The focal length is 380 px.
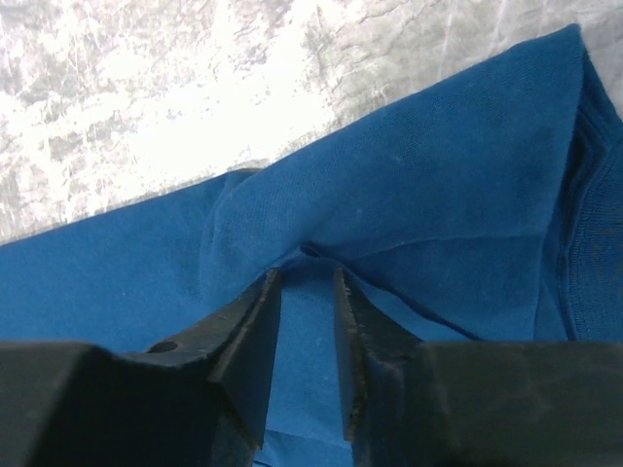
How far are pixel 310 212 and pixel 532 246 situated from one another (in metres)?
0.087

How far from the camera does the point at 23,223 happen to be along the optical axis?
0.696ft

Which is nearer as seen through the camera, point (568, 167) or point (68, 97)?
point (568, 167)

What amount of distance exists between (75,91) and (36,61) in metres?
0.023

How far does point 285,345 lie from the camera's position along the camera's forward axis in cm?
17.5

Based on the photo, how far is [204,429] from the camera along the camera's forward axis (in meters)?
0.062

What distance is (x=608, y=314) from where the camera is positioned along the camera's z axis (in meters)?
0.153

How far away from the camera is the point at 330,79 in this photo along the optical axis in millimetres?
153

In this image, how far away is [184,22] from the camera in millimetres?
159

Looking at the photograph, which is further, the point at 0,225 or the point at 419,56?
the point at 0,225

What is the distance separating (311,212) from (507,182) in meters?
0.070

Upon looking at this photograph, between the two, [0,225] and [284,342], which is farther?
[0,225]

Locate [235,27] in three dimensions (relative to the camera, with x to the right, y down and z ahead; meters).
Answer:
(-0.034, -0.083, 0.155)

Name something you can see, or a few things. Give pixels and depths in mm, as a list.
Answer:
- navy t-shirt [438, 196]: 137 mm

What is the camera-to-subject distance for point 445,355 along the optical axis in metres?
0.033

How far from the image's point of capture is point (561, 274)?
151 millimetres

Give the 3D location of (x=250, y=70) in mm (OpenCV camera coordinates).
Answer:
(-29, -67, 159)

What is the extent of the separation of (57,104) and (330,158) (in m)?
0.145
